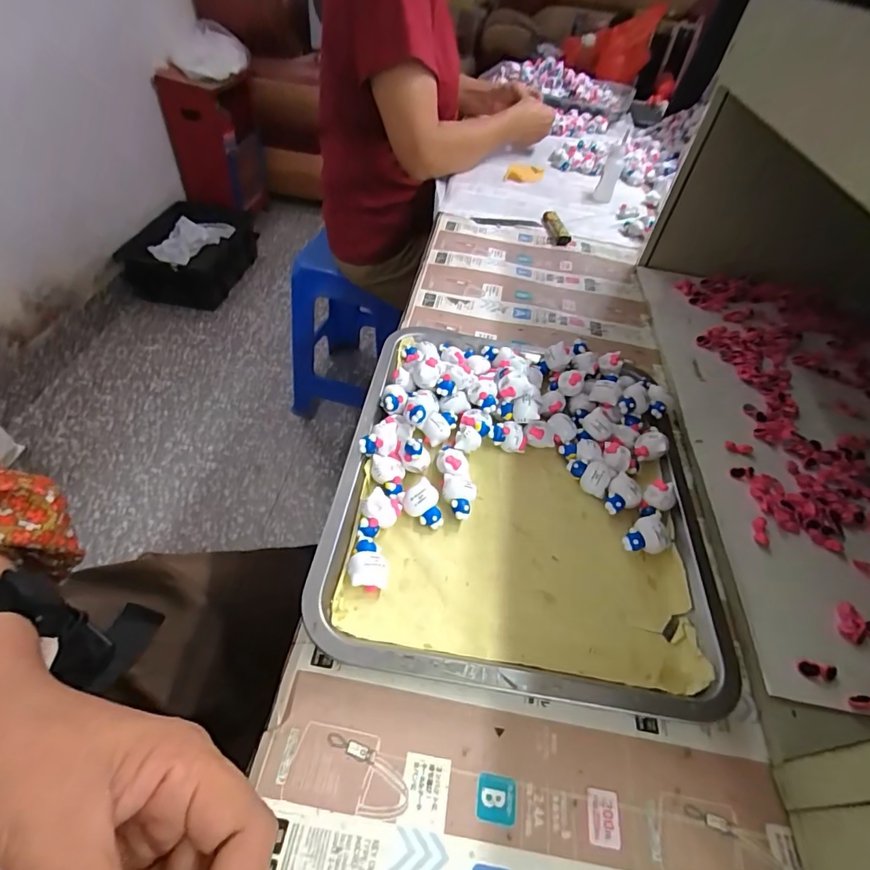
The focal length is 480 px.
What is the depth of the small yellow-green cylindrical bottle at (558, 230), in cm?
69.3
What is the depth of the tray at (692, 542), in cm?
36.6
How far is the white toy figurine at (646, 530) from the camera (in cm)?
34.9
